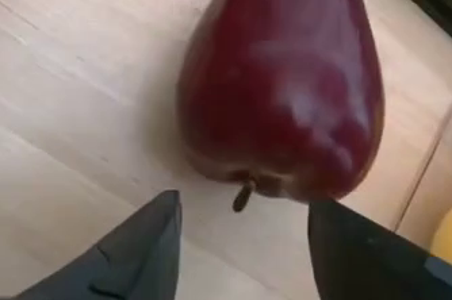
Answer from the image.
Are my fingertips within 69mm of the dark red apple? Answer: Yes
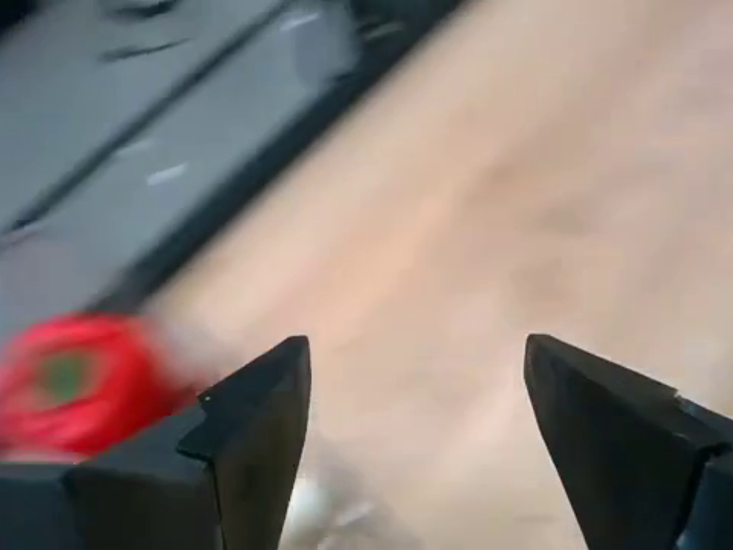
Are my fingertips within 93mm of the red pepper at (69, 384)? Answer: No
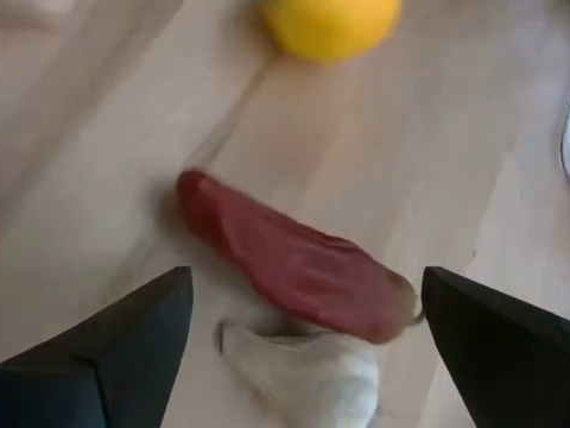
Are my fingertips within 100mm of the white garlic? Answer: Yes
